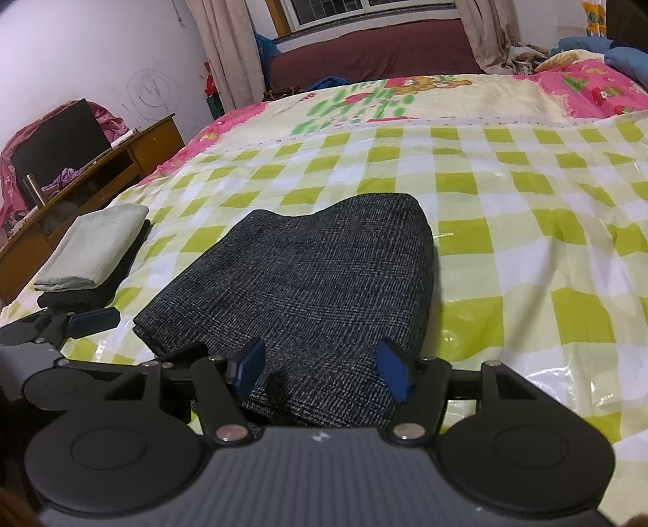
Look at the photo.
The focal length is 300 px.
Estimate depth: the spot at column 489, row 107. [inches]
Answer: 21.3
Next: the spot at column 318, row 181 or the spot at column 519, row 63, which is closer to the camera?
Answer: spot at column 318, row 181
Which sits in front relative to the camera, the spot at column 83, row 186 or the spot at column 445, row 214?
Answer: spot at column 445, row 214
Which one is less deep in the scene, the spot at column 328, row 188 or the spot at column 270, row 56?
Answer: spot at column 328, row 188
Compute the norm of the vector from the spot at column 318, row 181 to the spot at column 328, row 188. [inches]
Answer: 1.4
